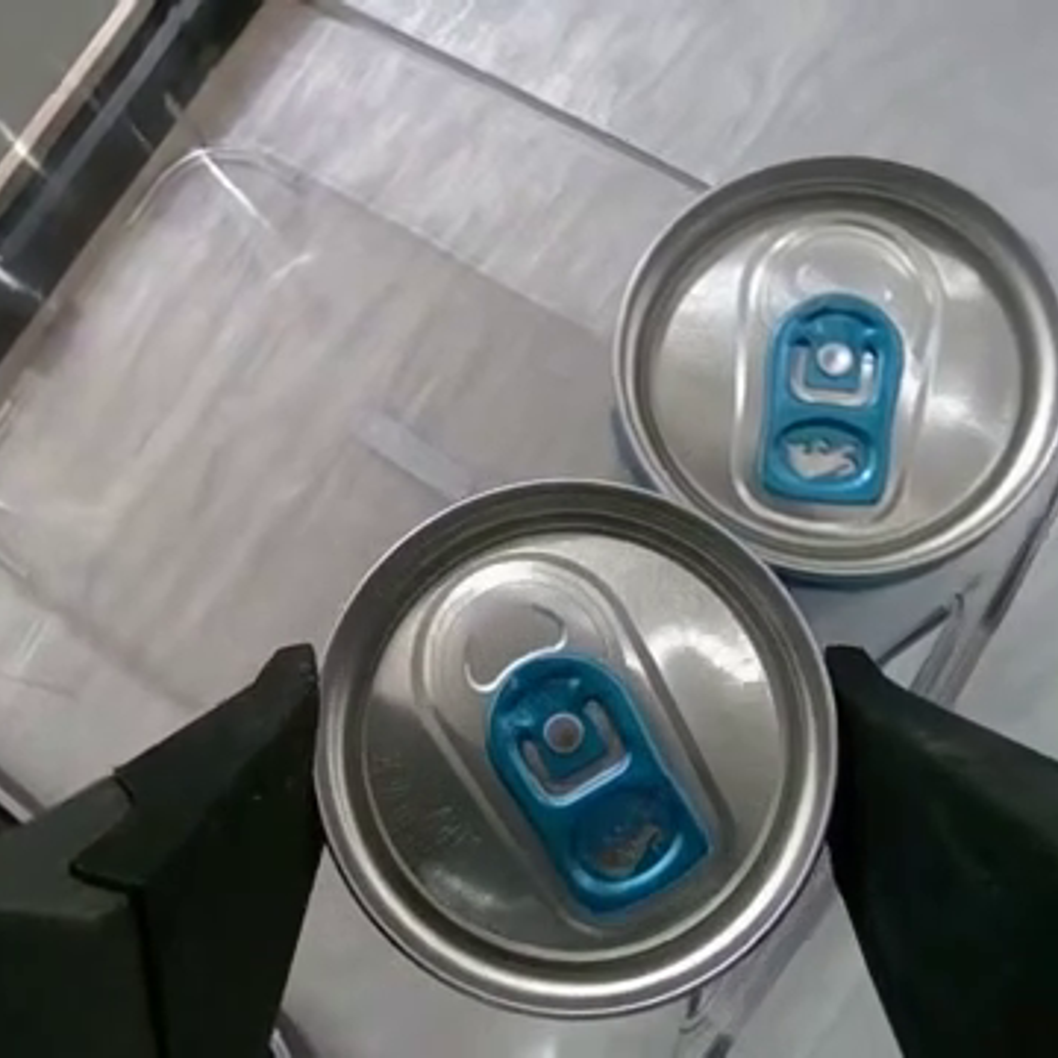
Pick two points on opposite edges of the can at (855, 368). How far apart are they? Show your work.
Actual size ~ 5.4 cm
Edges: (659, 239), (1034, 486)
Size in the image = sqrt((1034 - 659)**2 + (486 - 239)**2) = 449 px
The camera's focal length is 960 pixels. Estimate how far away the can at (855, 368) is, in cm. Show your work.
Depth = focal length * actual size / size in the image = 960 * 5.4 / 449 = 11.5 cm
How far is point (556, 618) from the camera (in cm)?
10.3
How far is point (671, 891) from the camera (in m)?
0.097
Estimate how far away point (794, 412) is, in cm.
11.6
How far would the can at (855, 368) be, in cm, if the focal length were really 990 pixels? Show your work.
Depth = focal length * actual size / size in the image = 990 * 5.4 / 449 = 11.9 cm
